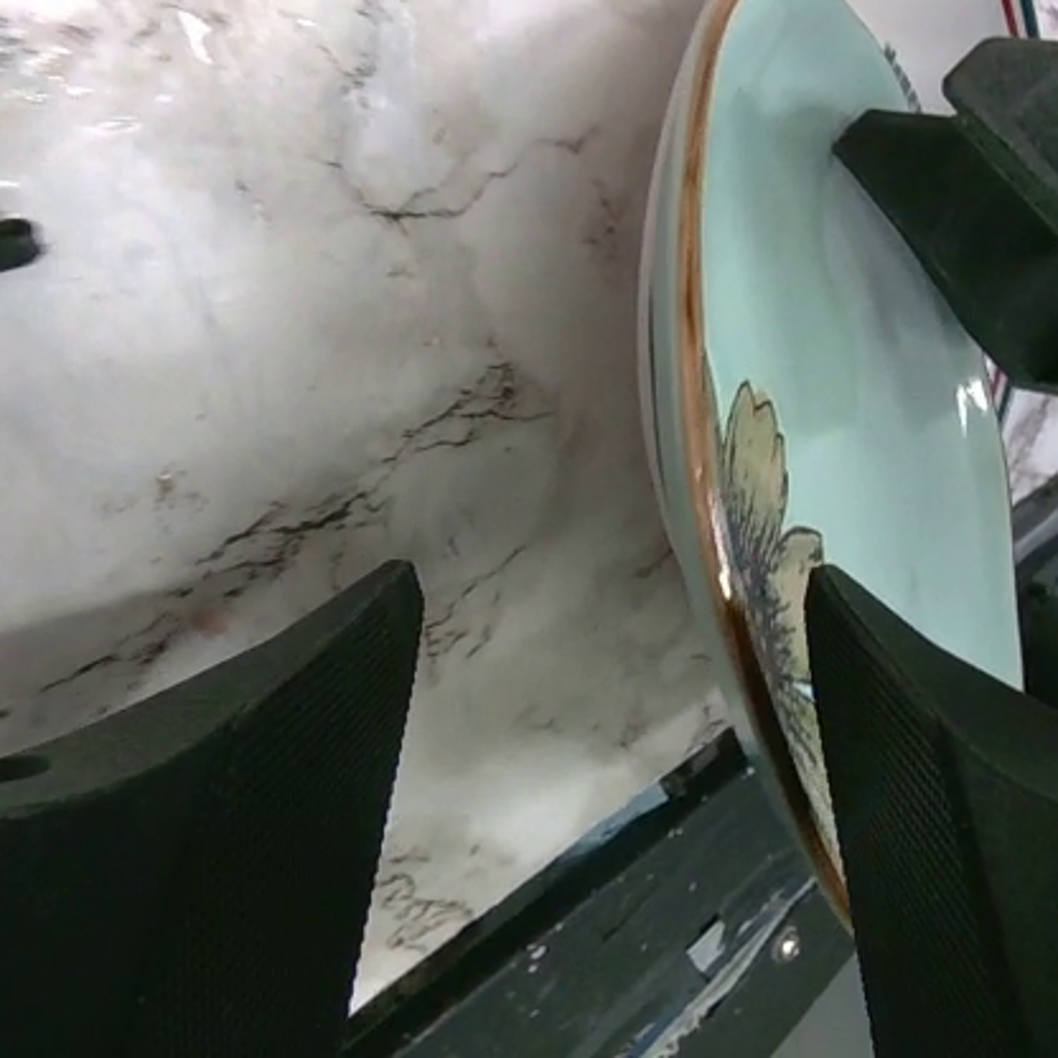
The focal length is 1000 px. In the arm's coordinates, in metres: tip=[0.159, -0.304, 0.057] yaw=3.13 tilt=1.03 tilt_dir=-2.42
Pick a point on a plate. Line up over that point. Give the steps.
Plate: at (825, 428)
Where the gripper would land: (412, 523)
Offset right in the picture: about 0.087 m
Offset up in the picture: about 0.006 m
Picture right, in the arm's axes = (cos(yaw), sin(yaw)) = (cos(3.13), sin(3.13)) = (-1.000, 0.012)
Picture up, in the arm's axes = (-sin(yaw), cos(yaw)) = (-0.012, -1.000)
Move = offset right * picture right + offset up * picture up = 0.087 * (-1.000, 0.012) + 0.006 * (-0.012, -1.000) = (-0.087, -0.005) m
Target = tip + move = (0.159, -0.304) + (-0.087, -0.005) = (0.072, -0.309) m
Distance to move = sqrt((-0.087)^2 + (-0.005)^2) = 0.087 m
Lined up to begin with (within 0.02 m)? 0.087 >= 0.02, so no
